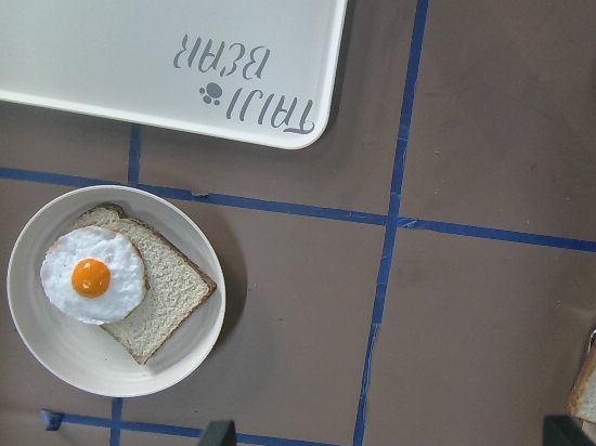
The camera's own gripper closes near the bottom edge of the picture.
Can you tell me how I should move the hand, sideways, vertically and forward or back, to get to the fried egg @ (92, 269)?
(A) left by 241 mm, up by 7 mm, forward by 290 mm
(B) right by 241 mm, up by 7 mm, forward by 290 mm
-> (A) left by 241 mm, up by 7 mm, forward by 290 mm
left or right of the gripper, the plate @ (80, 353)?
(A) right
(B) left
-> (B) left
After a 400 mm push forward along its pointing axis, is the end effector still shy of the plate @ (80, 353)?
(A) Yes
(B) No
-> (B) No
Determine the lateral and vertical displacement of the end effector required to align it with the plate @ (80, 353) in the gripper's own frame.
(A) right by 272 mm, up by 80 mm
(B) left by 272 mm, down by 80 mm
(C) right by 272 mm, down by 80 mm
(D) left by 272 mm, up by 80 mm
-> (B) left by 272 mm, down by 80 mm
